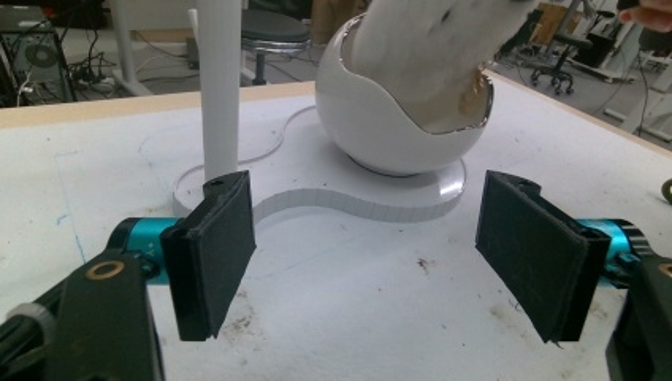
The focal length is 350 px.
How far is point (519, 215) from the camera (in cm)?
8.8
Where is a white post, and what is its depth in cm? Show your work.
Pixel: (225, 75)
Opposite edges: (202, 90), (238, 90)
Apparent size = 238 - 202 = 36 px
True size ≈ 1.9 cm
Depth = focal length · true size / apparent size = 350 · 1.9 / 36 = 18.5 cm
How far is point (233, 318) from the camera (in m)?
0.17
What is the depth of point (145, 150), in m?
0.27
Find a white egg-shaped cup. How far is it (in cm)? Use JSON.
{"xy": [371, 129], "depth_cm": 23.1}
